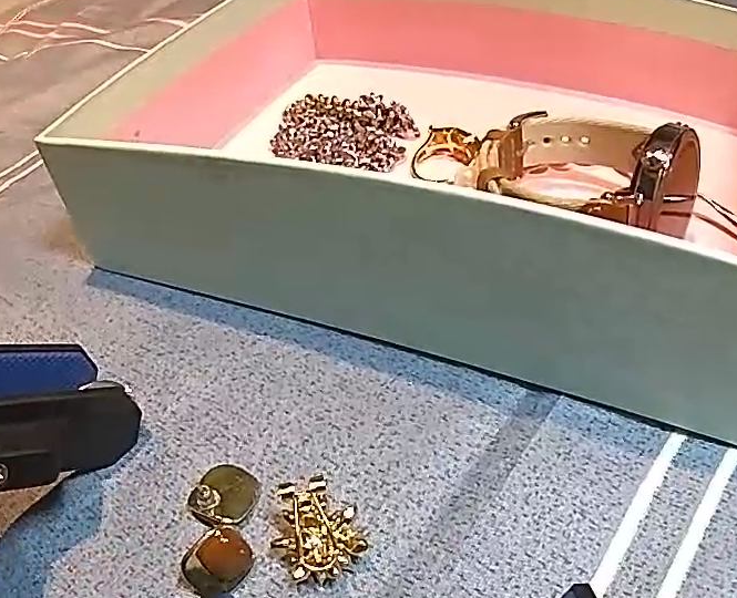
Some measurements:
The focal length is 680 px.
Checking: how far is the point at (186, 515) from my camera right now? 5.3 inches
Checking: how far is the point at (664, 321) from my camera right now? 4.8 inches
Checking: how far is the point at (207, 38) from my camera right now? 9.0 inches
